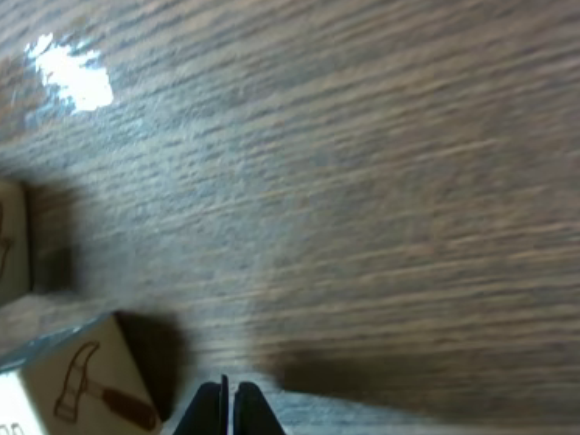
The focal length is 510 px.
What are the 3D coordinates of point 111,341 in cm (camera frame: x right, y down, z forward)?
(-4.0, 2.7, 10.8)

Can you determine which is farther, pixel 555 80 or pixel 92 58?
pixel 92 58

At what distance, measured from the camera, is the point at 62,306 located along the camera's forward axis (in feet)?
0.386

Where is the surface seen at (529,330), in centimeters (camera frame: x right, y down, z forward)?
(3.8, 1.8, 8.5)

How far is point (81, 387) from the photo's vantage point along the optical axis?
9.7 centimetres

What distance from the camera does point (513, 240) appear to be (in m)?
0.083

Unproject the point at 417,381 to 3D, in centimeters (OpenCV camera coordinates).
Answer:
(2.3, 2.9, 9.4)

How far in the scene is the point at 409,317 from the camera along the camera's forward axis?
9.1 cm

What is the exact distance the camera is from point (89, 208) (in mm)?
108

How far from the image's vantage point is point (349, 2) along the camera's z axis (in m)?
0.082

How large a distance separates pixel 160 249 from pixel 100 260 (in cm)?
1.7

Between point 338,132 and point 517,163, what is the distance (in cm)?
2.8

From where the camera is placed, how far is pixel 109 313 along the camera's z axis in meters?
0.113

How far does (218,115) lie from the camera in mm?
94

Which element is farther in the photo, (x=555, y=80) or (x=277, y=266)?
(x=277, y=266)

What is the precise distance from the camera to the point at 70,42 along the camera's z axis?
0.329ft

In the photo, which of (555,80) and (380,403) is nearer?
(555,80)

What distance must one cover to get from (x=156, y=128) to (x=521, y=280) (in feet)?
0.230

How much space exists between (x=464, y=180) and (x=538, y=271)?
1.8 centimetres

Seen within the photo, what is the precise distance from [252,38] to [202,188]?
0.030 meters

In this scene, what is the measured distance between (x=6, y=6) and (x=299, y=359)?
9.8cm
